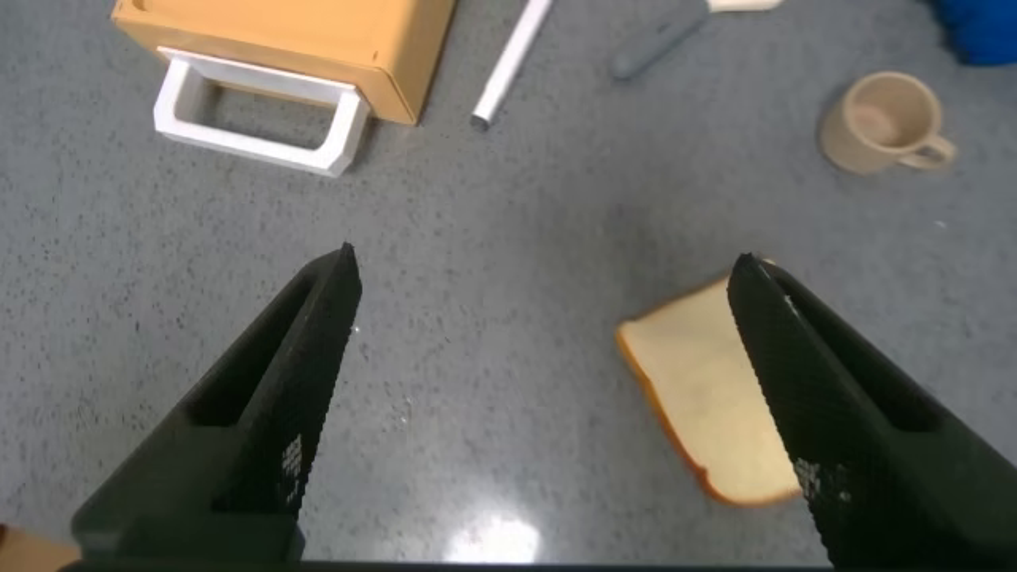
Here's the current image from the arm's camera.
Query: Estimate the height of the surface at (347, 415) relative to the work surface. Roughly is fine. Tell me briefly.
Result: Its height is 0 cm.
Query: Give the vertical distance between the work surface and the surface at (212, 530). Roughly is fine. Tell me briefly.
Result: It's 29 cm up.
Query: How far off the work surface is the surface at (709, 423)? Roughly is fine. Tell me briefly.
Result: Its height is 2 cm.
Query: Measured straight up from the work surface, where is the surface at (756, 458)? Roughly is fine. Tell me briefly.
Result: It's 2 cm up.
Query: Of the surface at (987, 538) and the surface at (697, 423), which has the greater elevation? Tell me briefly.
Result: The surface at (987, 538) is higher.
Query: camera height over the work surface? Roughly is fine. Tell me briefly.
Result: It's 35 cm up.
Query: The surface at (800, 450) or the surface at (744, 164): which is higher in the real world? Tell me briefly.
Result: The surface at (800, 450) is higher.
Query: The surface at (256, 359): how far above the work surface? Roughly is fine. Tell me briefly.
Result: Its height is 27 cm.
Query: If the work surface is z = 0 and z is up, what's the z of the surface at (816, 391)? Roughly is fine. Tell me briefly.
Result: It's 26 cm up.
